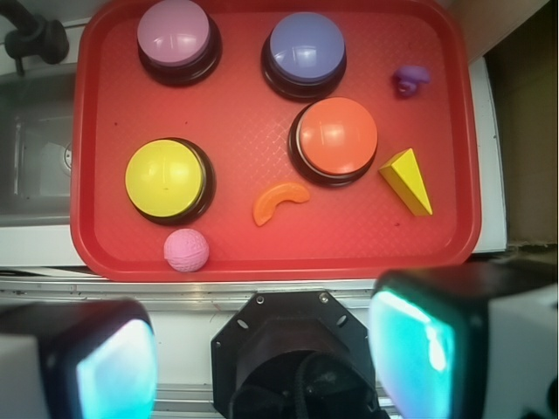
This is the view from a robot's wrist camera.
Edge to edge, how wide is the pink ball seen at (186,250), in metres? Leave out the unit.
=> 0.040
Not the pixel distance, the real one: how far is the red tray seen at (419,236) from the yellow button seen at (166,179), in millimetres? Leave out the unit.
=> 256
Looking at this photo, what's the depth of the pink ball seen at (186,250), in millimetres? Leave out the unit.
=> 253
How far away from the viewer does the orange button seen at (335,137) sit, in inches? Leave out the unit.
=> 10.4
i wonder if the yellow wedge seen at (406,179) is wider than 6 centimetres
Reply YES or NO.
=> NO
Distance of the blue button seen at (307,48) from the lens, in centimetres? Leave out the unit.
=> 26.6
